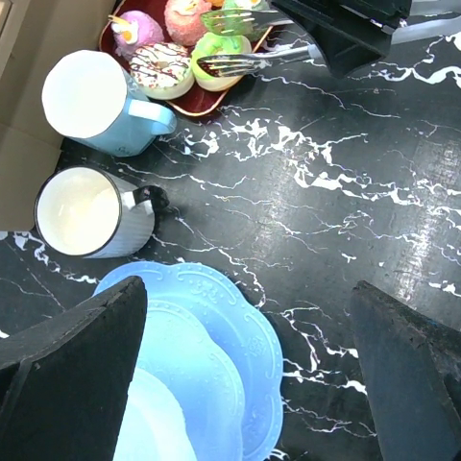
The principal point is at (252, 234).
(1) hey, could you tell me where the green cake is compared to the gripper's fingertips? i'd like x, y, z in centimeters, with the camera's axes being x right, y down, z forward.
Solution: (-2.9, -21.3, 28.0)
